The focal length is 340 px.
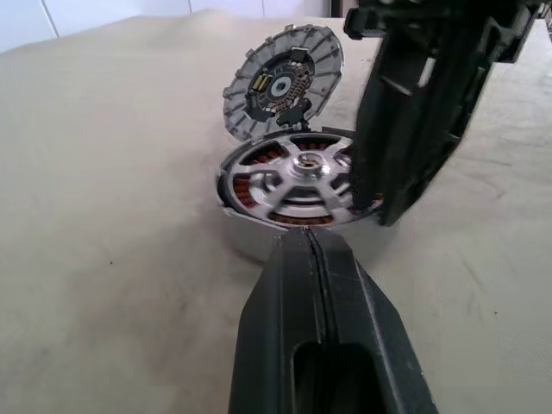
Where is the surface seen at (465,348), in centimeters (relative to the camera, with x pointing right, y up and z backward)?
(6.6, -4.9, -11.8)

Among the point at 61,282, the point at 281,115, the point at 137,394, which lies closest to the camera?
the point at 137,394

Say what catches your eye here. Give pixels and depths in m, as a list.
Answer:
- motor housing (280, 86): 0.205 m
- spoked rotor (297, 185): 0.164 m

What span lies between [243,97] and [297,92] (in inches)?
1.30

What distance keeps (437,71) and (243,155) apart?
0.328ft

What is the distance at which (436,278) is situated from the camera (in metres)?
0.144

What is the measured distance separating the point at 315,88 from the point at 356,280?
15.5 centimetres

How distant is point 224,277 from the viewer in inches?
5.91

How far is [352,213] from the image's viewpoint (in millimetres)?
148

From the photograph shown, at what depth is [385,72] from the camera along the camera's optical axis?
0.429ft

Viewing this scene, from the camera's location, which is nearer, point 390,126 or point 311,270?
point 311,270

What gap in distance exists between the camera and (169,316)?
0.135 metres

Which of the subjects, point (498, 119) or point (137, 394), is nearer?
point (137, 394)

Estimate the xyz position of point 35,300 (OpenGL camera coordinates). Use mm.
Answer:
(-102, -39, -143)

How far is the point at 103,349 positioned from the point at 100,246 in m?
0.060

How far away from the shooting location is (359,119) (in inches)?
5.53

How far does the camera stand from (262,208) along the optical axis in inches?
5.92

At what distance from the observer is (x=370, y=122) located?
0.137 m
